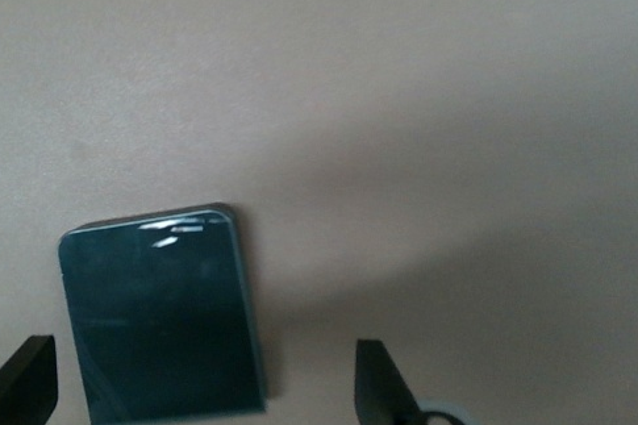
How should I move, left or right, to get my gripper in line with the black phone at x=165, y=316? -> left
How much distance separates the camera from the black phone at x=165, y=316? -> 20 cm
